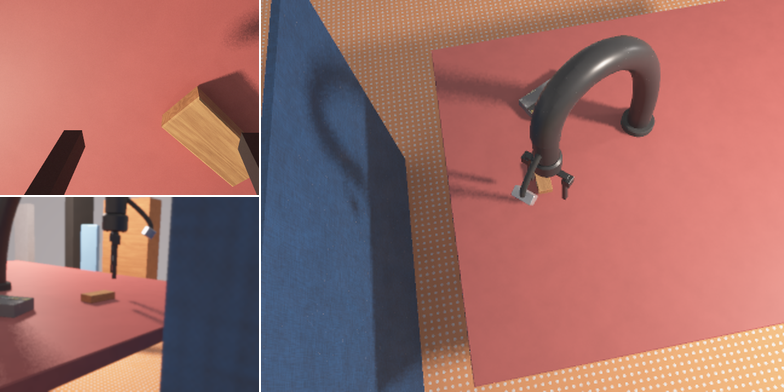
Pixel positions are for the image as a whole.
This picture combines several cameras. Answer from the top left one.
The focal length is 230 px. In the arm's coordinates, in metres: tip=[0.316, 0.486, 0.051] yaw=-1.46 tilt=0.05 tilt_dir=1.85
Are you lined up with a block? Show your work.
Block: at (207, 134)
Where the gripper would land: (165, 91)
Error right in the image ~ 0.032 m
Error up in the image ~ -0.026 m
Image right, in the arm's axes = (cos(yaw), sin(yaw)) = (cos(-1.46), sin(-1.46)) = (0.111, -0.994)
Image up, in the arm's axes = (-sin(yaw), cos(yaw)) = (0.994, 0.111)
Move = error right * image right + error up * image up = 0.032 * (0.111, -0.994) + (-0.026) * (0.994, 0.111) = (-0.022, -0.035) m
Target = tip + move = (0.316, 0.486) + (-0.022, -0.035) = (0.294, 0.451) m
Length of the move = sqrt((-0.022)**2 + (-0.035)**2) = 0.041 m
Lined up (within 0.02 m)? 0.041 >= 0.02, so no
